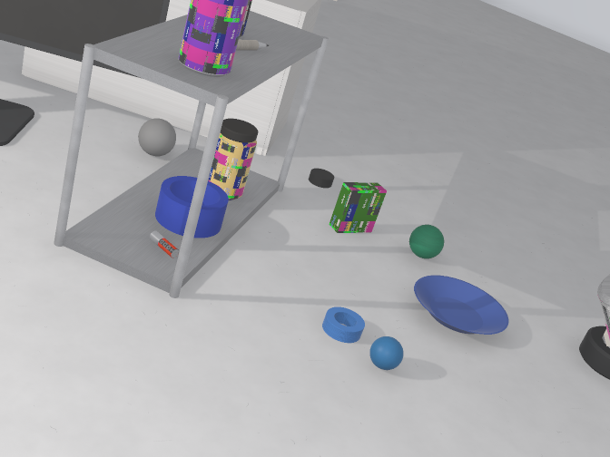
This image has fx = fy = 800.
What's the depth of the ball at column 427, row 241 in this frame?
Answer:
The estimated depth of the ball at column 427, row 241 from the camera is 129 cm.
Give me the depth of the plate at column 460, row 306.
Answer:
Measured from the camera, the plate at column 460, row 306 is 122 cm away.
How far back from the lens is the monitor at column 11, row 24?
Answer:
The monitor at column 11, row 24 sits 123 cm from the camera.
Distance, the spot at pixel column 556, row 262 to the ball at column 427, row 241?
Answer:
Between the spot at pixel column 556, row 262 and the ball at column 427, row 241, the distance is 32 cm.
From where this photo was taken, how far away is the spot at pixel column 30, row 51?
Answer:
The camera is separated from the spot at pixel column 30, row 51 by 151 cm.
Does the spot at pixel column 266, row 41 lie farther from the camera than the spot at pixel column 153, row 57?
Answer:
Yes.
